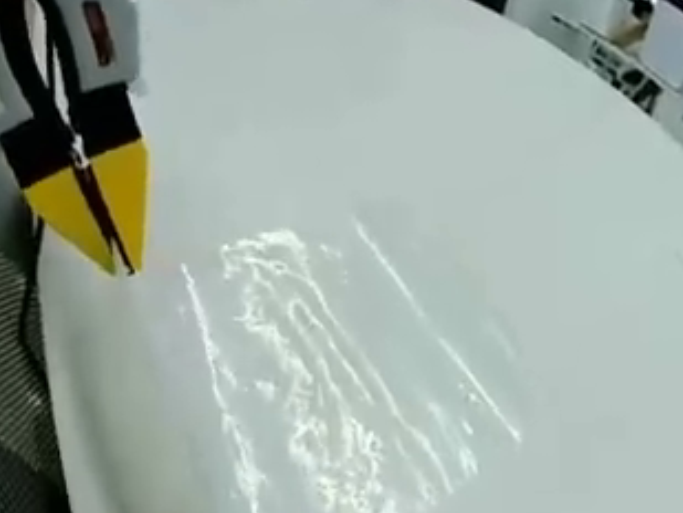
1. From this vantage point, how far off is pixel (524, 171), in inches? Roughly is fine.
17 inches
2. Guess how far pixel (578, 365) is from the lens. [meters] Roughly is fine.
0.27 meters
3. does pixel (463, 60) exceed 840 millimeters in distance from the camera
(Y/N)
N
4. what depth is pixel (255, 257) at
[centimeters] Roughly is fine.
26 centimeters
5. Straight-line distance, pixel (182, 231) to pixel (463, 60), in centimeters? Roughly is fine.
58 centimeters
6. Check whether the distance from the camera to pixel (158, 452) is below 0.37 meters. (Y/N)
Y
